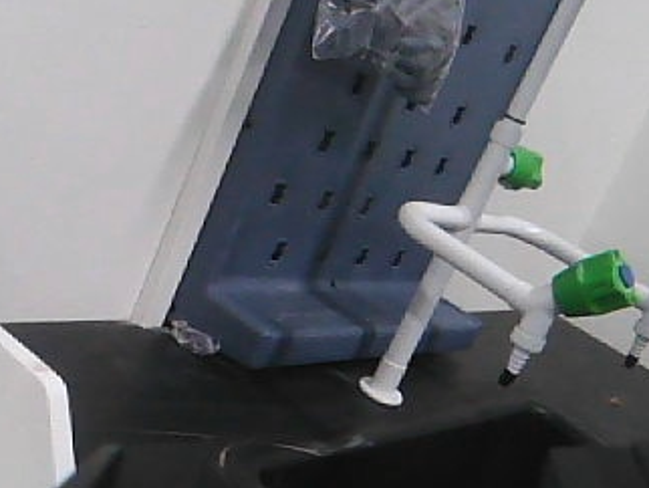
Estimate the distance from the camera to point (599, 59).
Around 50.0 inches

Can you tell how far point (478, 396) is from the camera?
Around 40.6 inches

Give me the range from the camera to point (466, 345).
Around 43.2 inches

Point (611, 130) vs point (428, 230): how much deeper into the scene is the first?
Around 25.1 inches

From the camera, how far is point (154, 61)?
Around 29.2 inches

